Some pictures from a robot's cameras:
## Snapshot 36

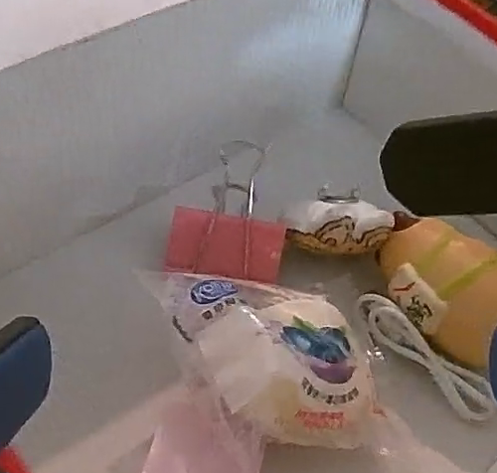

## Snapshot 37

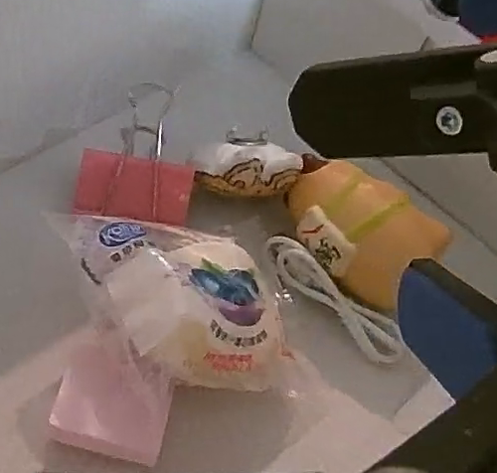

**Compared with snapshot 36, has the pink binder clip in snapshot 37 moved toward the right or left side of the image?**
left

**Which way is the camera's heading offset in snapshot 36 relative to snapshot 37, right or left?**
left

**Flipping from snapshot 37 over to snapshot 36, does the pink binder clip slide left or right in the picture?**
right

